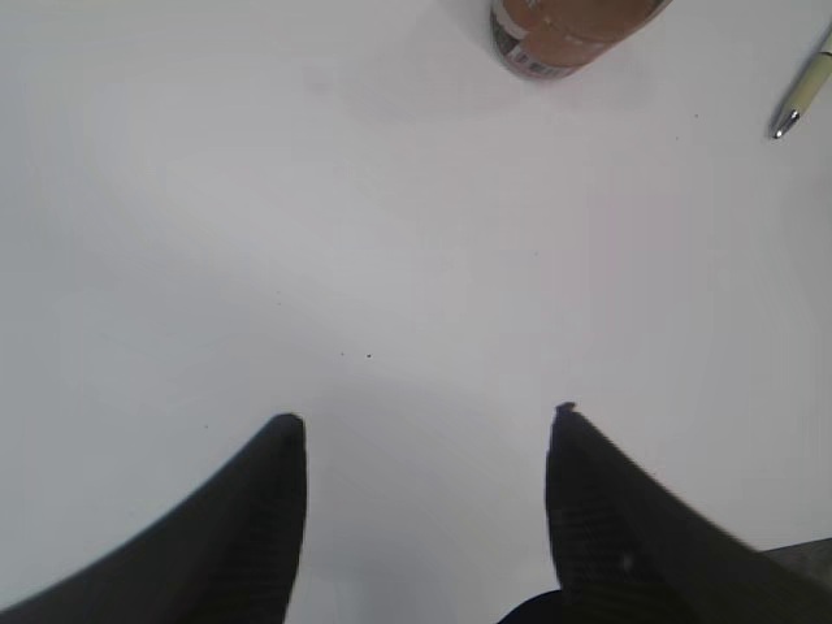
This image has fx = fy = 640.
Check the distance from my fingertips to the pen. Use cm. No need to be exact.

Looks like 35 cm.

Check the distance from my fingertips to the bottle. Use cm. No need to be exact.

Looks like 21 cm.

